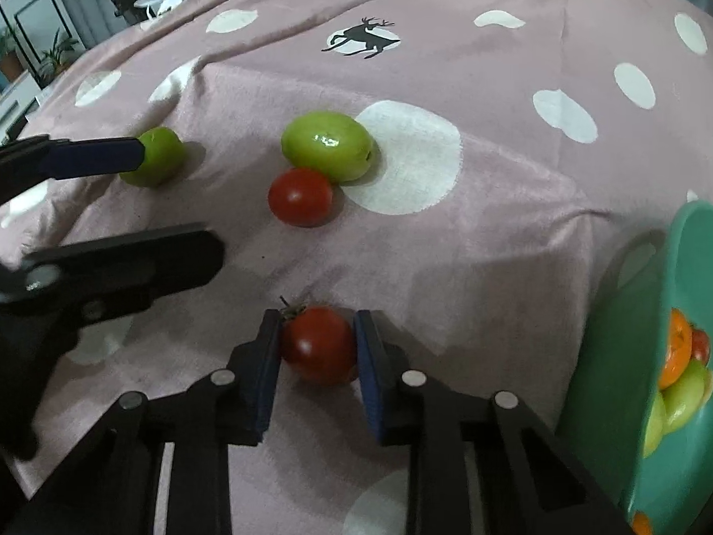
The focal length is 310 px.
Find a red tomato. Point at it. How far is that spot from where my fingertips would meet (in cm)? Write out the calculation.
Where the fingertips would meet: pixel (324, 327), depth ≈ 12.9 cm
Red tomato: pixel (300, 196), depth ≈ 14.0 cm
Forward = object depth − fingertip depth = 14.0 − 12.9 = 1.1 cm
Right of the fingertips ≈ -1.1 cm
Down from the fingertips ≈ -5.8 cm
Distance = √(forward² + right² + down²) = √(1.1² + (-1.1)² + (-5.8)²) = 6.0 cm
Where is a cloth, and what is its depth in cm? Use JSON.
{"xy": [535, 93], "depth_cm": 19.5}
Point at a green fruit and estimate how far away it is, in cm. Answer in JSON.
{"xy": [325, 141], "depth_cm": 14.6}
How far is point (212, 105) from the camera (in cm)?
19.7
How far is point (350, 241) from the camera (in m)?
0.150
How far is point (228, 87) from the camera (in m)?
0.193
